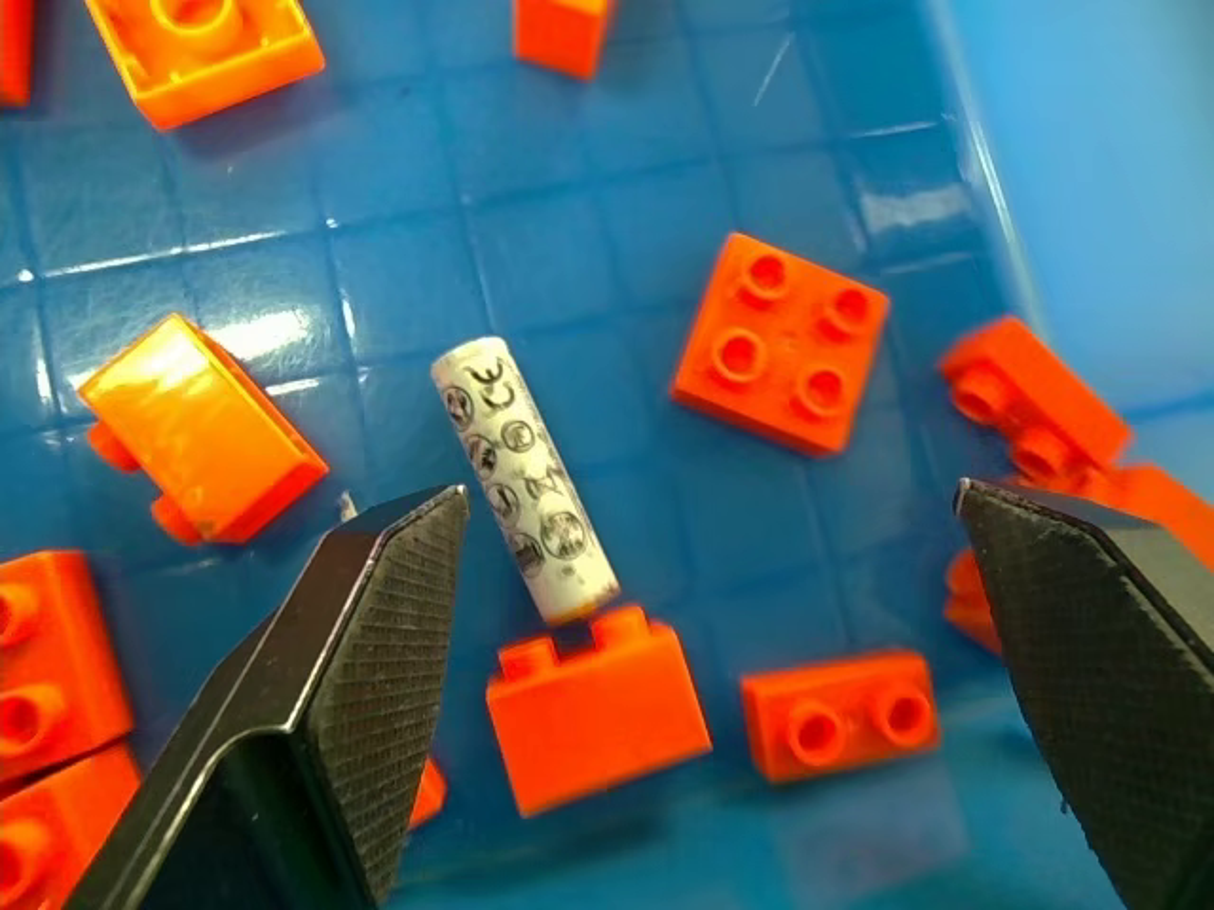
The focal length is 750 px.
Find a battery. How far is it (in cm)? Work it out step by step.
Position in the image: (524, 478)
Edge pixels: (462, 346), (586, 613)
Apparent size = √((586 − 462)² + (613 − 346)²) = 294 px
Physical size ≈ 5.0 cm
Depth = focal length × physical size ÷ apparent size = 750 × 5.0 ÷ 294 = 12.8 cm
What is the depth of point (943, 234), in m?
0.15
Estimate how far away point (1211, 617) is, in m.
0.06
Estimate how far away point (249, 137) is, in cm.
14.1
